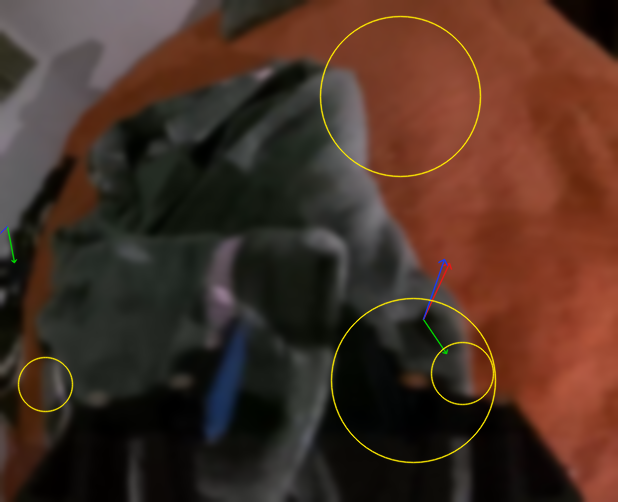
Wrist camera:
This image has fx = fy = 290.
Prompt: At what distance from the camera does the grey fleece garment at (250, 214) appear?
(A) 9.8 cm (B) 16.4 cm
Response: B

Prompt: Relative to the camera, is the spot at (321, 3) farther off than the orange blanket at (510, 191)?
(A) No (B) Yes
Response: B

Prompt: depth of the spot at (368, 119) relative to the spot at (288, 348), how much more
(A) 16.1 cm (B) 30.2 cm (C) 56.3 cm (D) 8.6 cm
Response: D

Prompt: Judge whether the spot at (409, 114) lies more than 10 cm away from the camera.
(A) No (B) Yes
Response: B

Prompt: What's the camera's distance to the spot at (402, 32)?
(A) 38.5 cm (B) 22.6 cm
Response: B

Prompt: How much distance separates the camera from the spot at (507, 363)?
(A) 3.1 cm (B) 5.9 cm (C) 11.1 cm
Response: C

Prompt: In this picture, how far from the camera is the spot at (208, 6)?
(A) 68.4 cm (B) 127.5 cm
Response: A

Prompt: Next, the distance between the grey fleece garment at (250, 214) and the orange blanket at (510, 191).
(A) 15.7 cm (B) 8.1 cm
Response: A

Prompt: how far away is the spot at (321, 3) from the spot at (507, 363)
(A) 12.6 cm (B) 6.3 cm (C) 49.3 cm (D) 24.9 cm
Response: C

